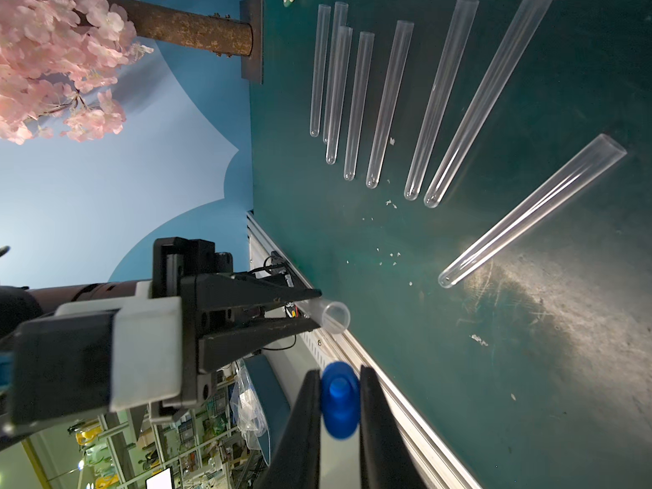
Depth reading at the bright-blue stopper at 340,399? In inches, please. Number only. 3.4
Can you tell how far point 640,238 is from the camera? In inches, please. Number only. 5.6
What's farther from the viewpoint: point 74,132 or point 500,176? point 74,132
